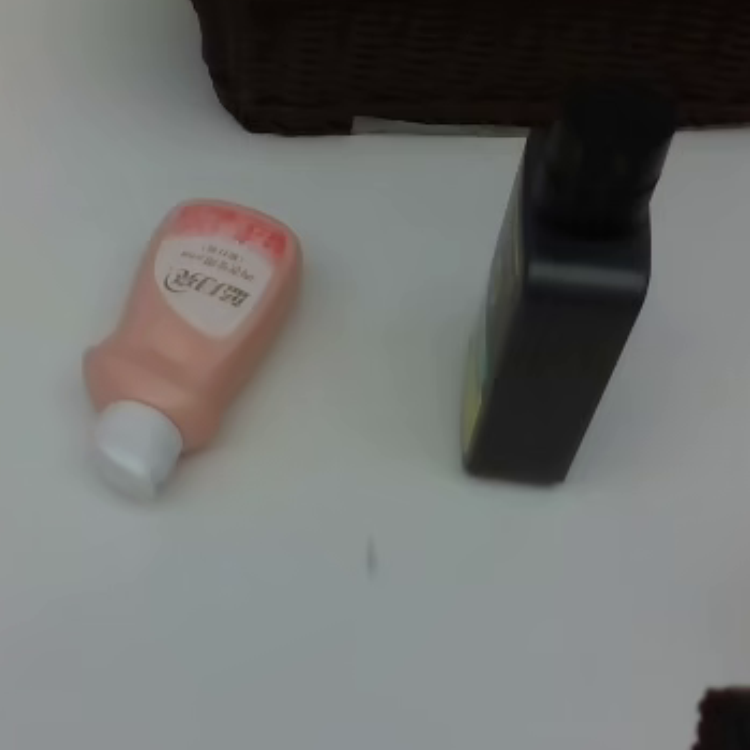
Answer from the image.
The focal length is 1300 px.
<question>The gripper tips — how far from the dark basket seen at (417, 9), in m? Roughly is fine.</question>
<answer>0.39</answer>
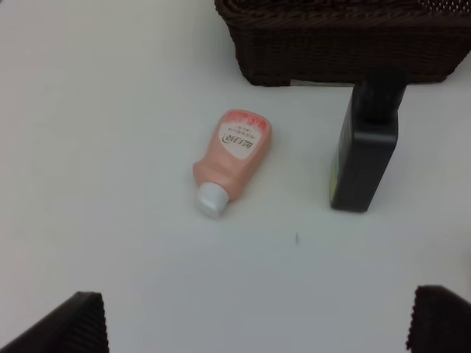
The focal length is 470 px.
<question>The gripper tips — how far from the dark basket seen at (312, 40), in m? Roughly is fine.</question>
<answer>0.39</answer>
